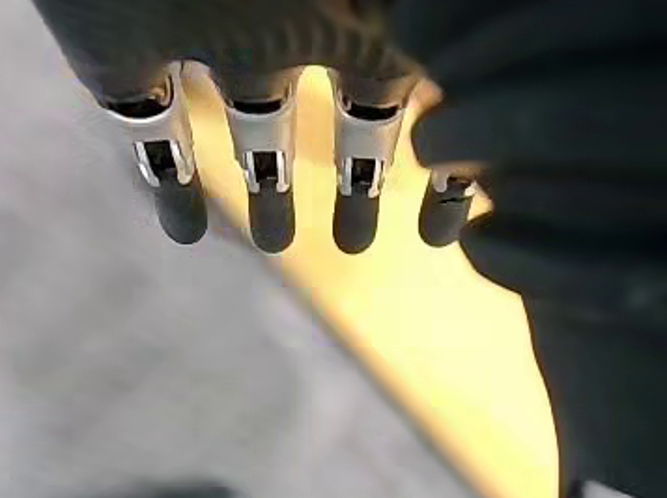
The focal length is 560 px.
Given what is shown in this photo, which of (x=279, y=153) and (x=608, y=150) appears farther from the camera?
(x=279, y=153)

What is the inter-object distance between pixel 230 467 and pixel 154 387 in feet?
0.34

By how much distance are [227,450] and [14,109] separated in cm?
36.7

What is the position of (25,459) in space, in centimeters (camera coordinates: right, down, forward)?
(-26.1, 17.9, 45.5)

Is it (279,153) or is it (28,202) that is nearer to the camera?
(279,153)

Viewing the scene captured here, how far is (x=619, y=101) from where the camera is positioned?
0.05 metres

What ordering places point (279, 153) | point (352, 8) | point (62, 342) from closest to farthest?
point (352, 8), point (279, 153), point (62, 342)

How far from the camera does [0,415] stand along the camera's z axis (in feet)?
1.51

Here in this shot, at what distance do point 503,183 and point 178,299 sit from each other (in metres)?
0.49

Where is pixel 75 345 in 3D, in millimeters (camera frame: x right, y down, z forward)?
(-228, 87, 491)

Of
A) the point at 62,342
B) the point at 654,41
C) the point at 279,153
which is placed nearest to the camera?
the point at 654,41

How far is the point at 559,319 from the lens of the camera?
6.3 cm

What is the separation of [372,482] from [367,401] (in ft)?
0.26

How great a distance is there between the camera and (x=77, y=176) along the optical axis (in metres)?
0.53

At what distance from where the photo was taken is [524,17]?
0.190ft

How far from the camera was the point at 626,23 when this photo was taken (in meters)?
0.05

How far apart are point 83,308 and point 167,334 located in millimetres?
76

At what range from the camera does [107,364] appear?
1.619 ft

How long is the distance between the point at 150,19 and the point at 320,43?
2.3 centimetres

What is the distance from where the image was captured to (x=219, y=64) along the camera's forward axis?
0.09 meters

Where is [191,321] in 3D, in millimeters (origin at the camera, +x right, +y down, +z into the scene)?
(-133, 70, 525)

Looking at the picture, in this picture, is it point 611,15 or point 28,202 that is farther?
point 28,202

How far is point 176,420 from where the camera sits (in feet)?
1.63
